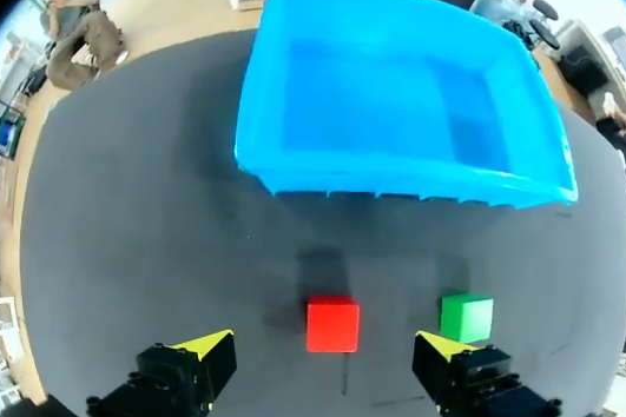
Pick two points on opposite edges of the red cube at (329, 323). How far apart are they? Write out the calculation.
Real size ≈ 2.9 cm
Endpoints: (307, 323), (357, 323)
Size in pixels = 357 - 307 = 50 px
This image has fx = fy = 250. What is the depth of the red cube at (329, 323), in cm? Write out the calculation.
Distance from the camera = focal length · real size / size in pixels = 250 · 2.9 / 50 = 14.5 cm
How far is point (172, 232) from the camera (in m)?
0.160
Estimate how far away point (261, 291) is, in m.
0.163
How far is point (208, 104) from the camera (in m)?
0.170
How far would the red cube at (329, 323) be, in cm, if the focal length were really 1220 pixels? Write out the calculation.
Distance from the camera = focal length · real size / size in pixels = 1220 · 2.9 / 50 = 70.8 cm
